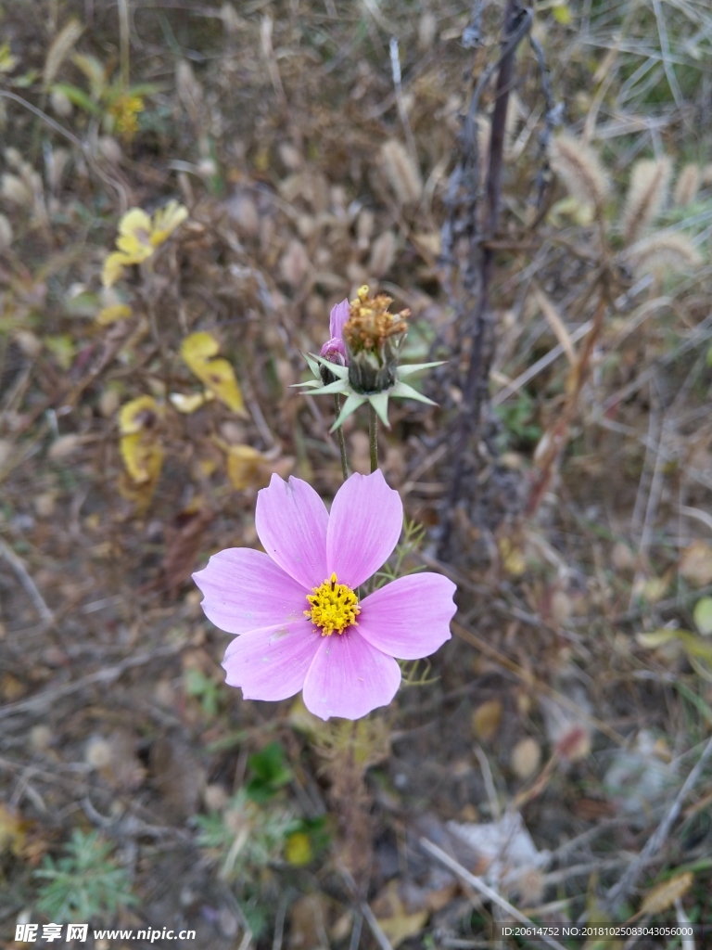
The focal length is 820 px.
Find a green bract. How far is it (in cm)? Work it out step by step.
Pixel: (363, 397)
Edges: (295, 384), (436, 403)
Size in pixels = sqrt((436 - 295)^2 + (403 - 384)^2) = 142 px
Physical size: about 3.3 cm
Depth = focal length * physical size / size in pixels = 820 * 3.3 / 142 = 19.1 cm
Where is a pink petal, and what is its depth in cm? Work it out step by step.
Pixel: (362, 527)
Edges: (349, 585), (379, 469)
Size in pixels = sqrt((379 - 349)^2 + (585 - 469)^2) = 120 px
Physical size: about 3.2 cm
Depth = focal length * physical size / size in pixels = 820 * 3.2 / 120 = 21.9 cm
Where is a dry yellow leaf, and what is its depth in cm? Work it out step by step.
Pixel: (141, 450)
Edges: (140, 512), (142, 396)
Size in pixels = sqrt((142 - 140)^2 + (512 - 396)^2) = 116 px
Physical size: about 4.6 cm
Depth = focal length * physical size / size in pixels = 820 * 4.6 / 116 = 32.5 cm
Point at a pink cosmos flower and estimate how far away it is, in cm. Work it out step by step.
Pixel: (324, 600)
Edges: (276, 475), (360, 716)
Size in pixels = sqrt((360 - 276)^2 + (716 - 475)^2) = 255 px
Physical size: about 6.8 cm
Depth = focal length * physical size / size in pixels = 820 * 6.8 / 255 = 21.9 cm
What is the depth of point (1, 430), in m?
0.432
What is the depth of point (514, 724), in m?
0.359
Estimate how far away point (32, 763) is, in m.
0.358
